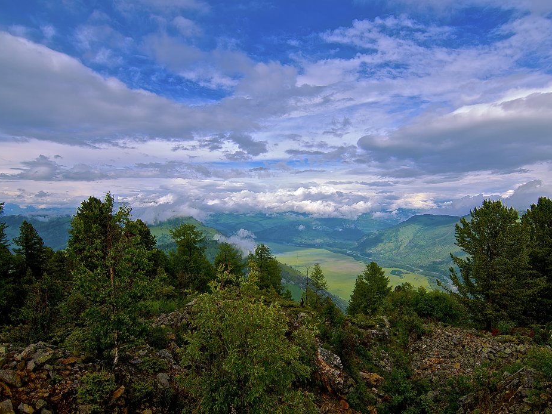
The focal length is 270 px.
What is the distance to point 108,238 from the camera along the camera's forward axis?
11.3 meters

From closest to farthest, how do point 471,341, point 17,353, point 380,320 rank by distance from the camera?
point 17,353, point 471,341, point 380,320

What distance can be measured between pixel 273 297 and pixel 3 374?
59.3ft

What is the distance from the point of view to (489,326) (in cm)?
2214

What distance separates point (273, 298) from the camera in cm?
2404

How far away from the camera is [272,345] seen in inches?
333

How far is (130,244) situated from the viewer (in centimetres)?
1154

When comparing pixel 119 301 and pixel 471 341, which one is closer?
pixel 119 301

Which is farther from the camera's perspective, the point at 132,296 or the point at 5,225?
the point at 5,225

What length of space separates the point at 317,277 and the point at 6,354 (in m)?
38.6

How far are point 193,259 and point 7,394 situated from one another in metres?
29.8

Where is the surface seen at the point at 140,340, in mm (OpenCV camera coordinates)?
(-5208, 5259, 11053)

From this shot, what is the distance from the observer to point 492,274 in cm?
2190

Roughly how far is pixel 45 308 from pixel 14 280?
23.0m

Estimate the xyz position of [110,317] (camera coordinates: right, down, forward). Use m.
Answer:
(-6.14, 4.19, 10.77)

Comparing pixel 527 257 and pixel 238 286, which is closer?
pixel 238 286

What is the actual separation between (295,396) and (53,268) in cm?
4123

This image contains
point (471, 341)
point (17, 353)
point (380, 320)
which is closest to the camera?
point (17, 353)

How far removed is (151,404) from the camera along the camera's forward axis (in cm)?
1075

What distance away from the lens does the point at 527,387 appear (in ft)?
36.1

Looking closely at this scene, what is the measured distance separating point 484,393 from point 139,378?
55.7 ft

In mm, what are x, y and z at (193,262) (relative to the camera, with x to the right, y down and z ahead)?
(-11044, 7658, 37884)

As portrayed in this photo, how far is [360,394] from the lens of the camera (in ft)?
48.9
